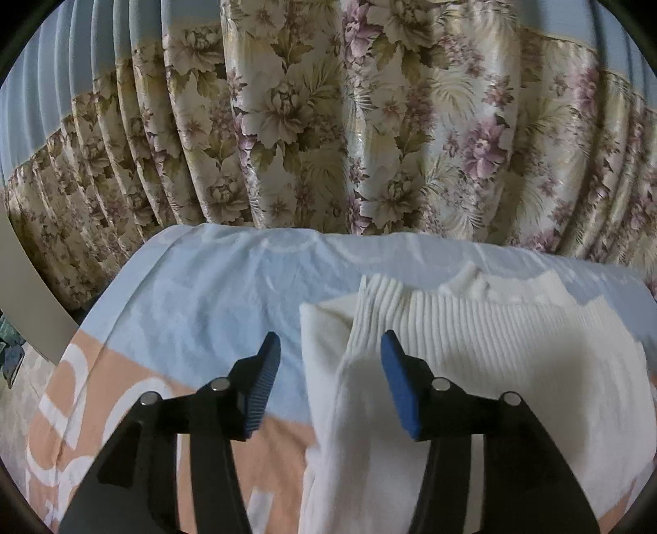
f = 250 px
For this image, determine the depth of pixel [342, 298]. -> 9.4 in.
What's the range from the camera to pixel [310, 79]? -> 16.0 in.
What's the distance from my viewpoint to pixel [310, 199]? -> 22.5 in.
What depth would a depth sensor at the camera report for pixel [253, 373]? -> 3.3 in.
